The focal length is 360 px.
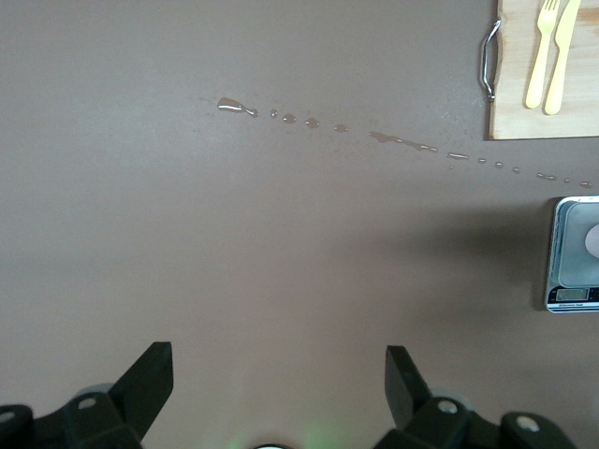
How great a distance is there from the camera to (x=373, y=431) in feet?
2.282

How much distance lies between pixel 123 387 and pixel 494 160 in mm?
623

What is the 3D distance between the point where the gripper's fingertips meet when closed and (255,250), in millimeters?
462

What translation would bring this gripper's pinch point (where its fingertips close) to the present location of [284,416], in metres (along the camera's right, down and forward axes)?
(-0.023, 0.297, 0.524)

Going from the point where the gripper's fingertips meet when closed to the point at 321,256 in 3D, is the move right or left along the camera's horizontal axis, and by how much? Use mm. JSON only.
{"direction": "right", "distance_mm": 43}

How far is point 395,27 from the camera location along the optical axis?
0.546 m

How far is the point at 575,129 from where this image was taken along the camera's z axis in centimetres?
56.9

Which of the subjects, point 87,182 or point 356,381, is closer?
point 87,182

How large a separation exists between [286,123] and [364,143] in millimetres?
128

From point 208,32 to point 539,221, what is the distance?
0.619m

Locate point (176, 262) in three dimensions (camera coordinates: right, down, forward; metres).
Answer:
(-0.217, 0.058, 0.624)

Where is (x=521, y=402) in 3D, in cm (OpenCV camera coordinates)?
(41.7, 33.1, 68.3)

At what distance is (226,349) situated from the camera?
2.160 feet

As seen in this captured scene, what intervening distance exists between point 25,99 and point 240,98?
0.337 m

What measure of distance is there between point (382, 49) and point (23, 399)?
889 millimetres

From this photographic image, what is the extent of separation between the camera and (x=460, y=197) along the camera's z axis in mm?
602

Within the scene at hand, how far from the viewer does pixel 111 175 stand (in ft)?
1.941

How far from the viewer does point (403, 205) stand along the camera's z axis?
60.5 cm

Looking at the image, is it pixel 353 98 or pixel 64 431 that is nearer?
pixel 64 431

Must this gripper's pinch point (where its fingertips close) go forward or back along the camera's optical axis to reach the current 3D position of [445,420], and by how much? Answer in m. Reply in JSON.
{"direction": "back", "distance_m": 0.065}

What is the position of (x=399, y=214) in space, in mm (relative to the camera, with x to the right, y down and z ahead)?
(162, -23, 608)

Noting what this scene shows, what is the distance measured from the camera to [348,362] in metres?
0.665

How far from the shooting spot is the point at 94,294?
0.635 m

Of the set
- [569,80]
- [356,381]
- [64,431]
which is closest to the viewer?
[64,431]

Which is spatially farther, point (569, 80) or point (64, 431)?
point (569, 80)

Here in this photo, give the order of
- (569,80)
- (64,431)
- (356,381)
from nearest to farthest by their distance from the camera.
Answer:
(64,431), (569,80), (356,381)

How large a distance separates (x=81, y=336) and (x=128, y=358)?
0.092 metres
